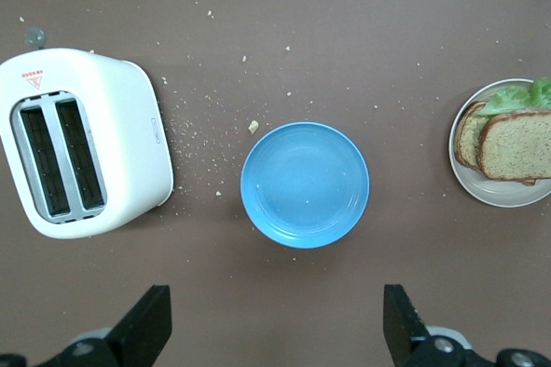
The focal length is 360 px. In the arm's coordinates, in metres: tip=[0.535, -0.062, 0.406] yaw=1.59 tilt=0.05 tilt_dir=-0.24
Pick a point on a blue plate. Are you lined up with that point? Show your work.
Blue plate: at (305, 175)
Going straight down, the gripper lands at: (298, 159)
Offset right in the image ≈ 0.009 m
Offset up in the image ≈ -0.027 m
Image right, in the arm's axes = (cos(yaw), sin(yaw)) = (cos(1.59), sin(1.59)) = (-0.019, 1.000)
Image up, in the arm's axes = (-sin(yaw), cos(yaw)) = (-1.000, -0.019)
Move = offset right × image right + offset up × image up = 0.009 × (-0.019, 1.000) + (-0.027) × (-1.000, -0.019) = (0.027, 0.010) m
Goal = tip + move = (0.535, -0.062) + (0.027, 0.010) = (0.562, -0.052) m
Distance to move = √(0.027² + 0.010²) = 0.029 m
Lined up (within 0.02 m)? 0.029 ≥ 0.02, so no
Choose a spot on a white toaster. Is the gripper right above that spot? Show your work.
White toaster: at (81, 128)
Going straight down, the gripper lands at: (298, 159)
Offset right in the image ≈ -0.253 m
Offset up in the image ≈ 0.064 m
Image right, in the arm's axes = (cos(yaw), sin(yaw)) = (cos(1.59), sin(1.59)) = (-0.019, 1.000)
Image up, in the arm's axes = (-sin(yaw), cos(yaw)) = (-1.000, -0.019)
Move = offset right × image right + offset up × image up = -0.253 × (-0.019, 1.000) + 0.064 × (-1.000, -0.019) = (-0.059, -0.254) m
Goal = tip + move = (0.535, -0.062) + (-0.059, -0.254) = (0.476, -0.316) m
Distance to move = √((-0.059)² + (-0.254)²) = 0.261 m
Lined up (within 0.02 m)? 0.261 ≥ 0.02, so no
